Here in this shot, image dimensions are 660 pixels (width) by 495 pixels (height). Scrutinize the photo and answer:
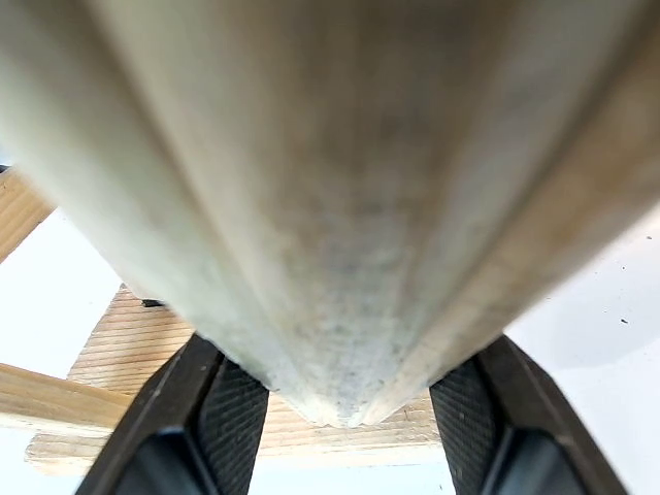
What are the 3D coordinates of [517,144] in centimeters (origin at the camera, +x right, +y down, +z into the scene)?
(2.3, -1.6, 4.0)

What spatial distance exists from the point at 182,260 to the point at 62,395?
121 mm

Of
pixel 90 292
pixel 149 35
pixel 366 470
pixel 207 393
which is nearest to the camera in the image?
pixel 149 35

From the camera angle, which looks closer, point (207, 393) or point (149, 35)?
point (149, 35)

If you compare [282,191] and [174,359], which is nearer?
[282,191]

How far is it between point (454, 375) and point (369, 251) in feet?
0.138

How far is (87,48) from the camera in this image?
0.115 feet

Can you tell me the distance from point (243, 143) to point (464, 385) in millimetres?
62

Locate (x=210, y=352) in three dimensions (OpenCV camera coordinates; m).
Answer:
(-0.026, 0.018, 0.065)

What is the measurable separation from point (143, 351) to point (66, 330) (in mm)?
129

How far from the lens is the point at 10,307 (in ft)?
0.926

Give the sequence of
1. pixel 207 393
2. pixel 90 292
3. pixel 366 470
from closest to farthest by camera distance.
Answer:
pixel 207 393
pixel 366 470
pixel 90 292

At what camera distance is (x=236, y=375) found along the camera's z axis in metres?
0.067

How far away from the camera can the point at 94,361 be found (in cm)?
18.8

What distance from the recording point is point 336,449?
14.1 cm

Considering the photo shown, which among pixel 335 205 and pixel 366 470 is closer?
pixel 335 205

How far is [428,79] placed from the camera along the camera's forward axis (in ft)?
0.117

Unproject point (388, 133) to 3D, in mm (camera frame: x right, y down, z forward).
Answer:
(6, -16, 38)

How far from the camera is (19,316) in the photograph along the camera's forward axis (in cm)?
27.4

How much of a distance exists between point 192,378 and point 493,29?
0.070 meters

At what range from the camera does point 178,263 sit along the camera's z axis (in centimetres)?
5.1

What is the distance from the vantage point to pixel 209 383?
0.060 meters
